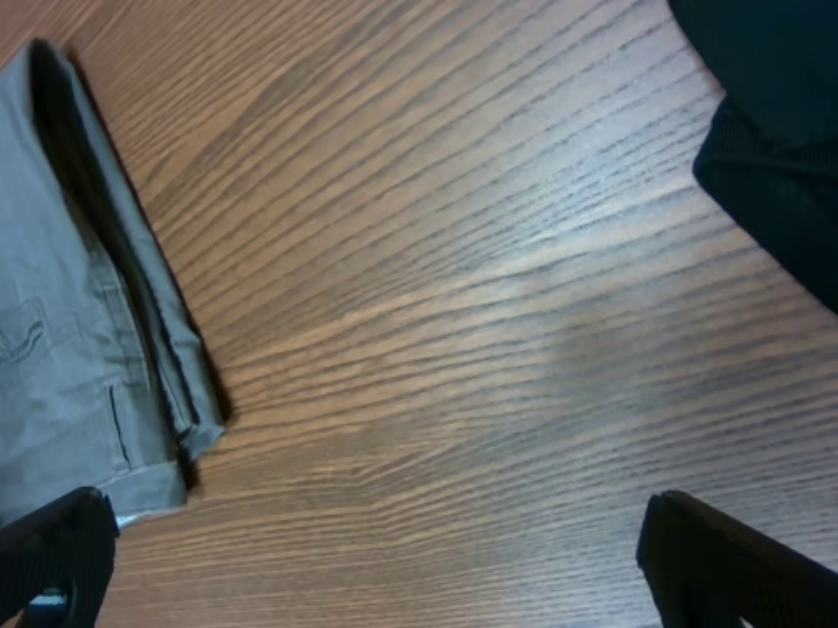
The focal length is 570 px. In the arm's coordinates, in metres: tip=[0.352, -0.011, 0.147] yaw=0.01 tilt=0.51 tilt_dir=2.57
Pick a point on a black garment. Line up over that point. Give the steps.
Black garment: at (803, 166)
Spot straight below the gripper: (538, 343)
Error right in the picture ≈ 0.082 m
Error up in the picture ≈ 0.068 m
Picture right, in the arm's axes = (cos(yaw), sin(yaw)) = (cos(0.01), sin(0.01)) = (1.000, 0.010)
Picture up, in the arm's axes = (-sin(yaw), cos(yaw)) = (-0.010, 1.000)
Move = error right · picture right + error up · picture up = 0.082 · (1.000, 0.010) + 0.068 · (-0.010, 1.000) = (0.081, 0.069) m
Target = tip + move = (0.352, -0.011) + (0.081, 0.069) = (0.433, 0.058) m
Distance to move = √(0.081² + 0.069²) = 0.106 m
Already lined up (within 0.02 m)? 0.106 ≥ 0.02, so no
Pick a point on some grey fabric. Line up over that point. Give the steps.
Grey fabric: at (42, 351)
Spot straight below the gripper: (538, 343)
Error right in the picture ≈ -0.289 m
Error up in the picture ≈ -0.030 m
Picture right, in the arm's axes = (cos(yaw), sin(yaw)) = (cos(0.01), sin(0.01)) = (1.000, 0.010)
Picture up, in the arm's axes = (-sin(yaw), cos(yaw)) = (-0.010, 1.000)
Move = error right · picture right + error up · picture up = -0.289 · (1.000, 0.010) + (-0.030) · (-0.010, 1.000) = (-0.289, -0.033) m
Target = tip + move = (0.352, -0.011) + (-0.289, -0.033) = (0.063, -0.044) m
Distance to move = √((-0.289)² + (-0.033)²) = 0.291 m
Already lined up (within 0.02 m)? 0.291 ≥ 0.02, so no
